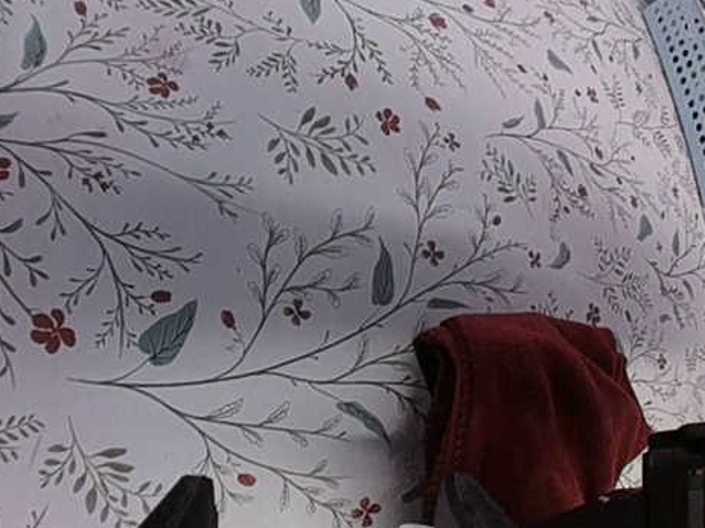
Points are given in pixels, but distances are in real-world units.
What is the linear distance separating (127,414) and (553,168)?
31.4cm

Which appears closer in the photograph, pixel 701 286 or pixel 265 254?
pixel 265 254

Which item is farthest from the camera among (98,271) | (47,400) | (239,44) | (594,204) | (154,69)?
(594,204)

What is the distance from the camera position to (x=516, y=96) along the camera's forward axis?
0.353 m

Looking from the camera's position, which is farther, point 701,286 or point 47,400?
point 701,286

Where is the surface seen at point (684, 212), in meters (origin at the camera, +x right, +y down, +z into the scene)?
(0.336, -0.048, 0.451)

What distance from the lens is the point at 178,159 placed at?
22.6 cm

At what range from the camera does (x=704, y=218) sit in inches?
18.68

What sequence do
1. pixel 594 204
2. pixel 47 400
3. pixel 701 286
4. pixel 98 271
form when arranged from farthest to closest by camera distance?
pixel 701 286 → pixel 594 204 → pixel 98 271 → pixel 47 400

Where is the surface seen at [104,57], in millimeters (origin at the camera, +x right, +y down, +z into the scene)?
(-120, -100, 218)

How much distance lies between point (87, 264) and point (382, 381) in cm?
14.8

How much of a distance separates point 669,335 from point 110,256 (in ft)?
1.389

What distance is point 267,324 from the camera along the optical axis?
230 mm

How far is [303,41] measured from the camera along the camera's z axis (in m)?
0.274

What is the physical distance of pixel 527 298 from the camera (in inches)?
12.21

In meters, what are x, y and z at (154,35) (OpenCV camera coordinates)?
(-0.100, -0.116, 0.233)

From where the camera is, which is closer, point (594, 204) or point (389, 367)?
point (389, 367)

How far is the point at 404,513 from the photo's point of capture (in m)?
0.240

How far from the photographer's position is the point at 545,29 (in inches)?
15.71

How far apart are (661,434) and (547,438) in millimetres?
52

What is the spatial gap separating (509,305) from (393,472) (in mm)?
122

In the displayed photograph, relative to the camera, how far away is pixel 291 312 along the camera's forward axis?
0.237m

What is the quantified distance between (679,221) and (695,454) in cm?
37.7
